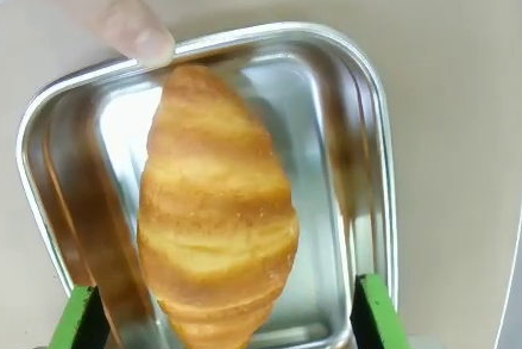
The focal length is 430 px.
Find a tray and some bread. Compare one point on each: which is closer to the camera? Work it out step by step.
Tray: at (314, 89), depth ≈ 18.1 cm
Bread: at (219, 226), depth ≈ 15.4 cm
Compare the depths: 15.4 < 18.1
Closer: bread
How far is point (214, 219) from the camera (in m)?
0.153
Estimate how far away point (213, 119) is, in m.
0.148
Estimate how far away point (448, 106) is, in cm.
18.1
